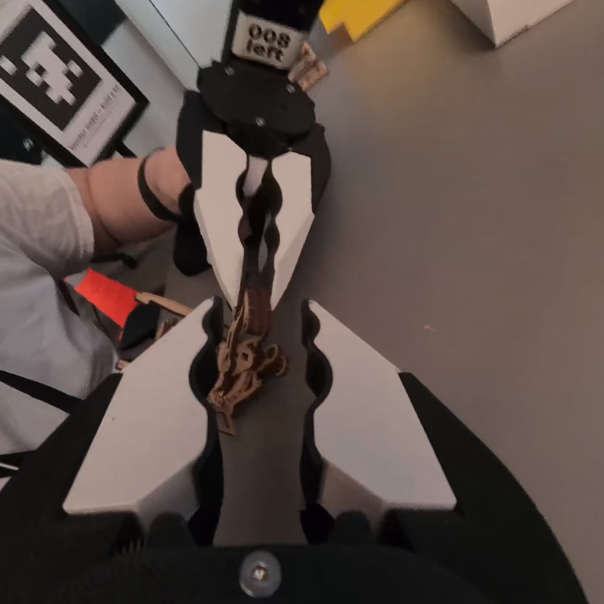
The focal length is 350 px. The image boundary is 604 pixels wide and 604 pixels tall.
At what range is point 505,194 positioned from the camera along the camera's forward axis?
206 mm

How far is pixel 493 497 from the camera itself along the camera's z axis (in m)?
0.07

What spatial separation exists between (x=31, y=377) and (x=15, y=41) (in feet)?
2.39

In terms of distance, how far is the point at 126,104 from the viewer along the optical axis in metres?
0.79

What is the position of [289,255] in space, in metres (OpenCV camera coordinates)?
(-0.009, -0.023, 0.190)

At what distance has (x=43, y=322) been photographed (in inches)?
10.74

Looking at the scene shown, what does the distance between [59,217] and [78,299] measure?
205.4 centimetres

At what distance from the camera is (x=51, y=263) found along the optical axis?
0.35 metres

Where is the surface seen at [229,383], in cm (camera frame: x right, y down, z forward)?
(-4.6, 5.1, 20.8)

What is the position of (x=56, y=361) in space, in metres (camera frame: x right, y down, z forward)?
(-0.207, 0.051, 0.270)

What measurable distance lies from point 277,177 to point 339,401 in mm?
156

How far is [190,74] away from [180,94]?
145 millimetres

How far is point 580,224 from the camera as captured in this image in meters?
0.17

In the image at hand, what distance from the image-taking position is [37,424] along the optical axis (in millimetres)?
234

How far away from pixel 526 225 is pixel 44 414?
1.091 ft

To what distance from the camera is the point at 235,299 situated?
0.566 feet

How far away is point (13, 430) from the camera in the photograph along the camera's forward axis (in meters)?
0.22

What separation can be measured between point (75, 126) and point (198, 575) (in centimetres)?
90.7
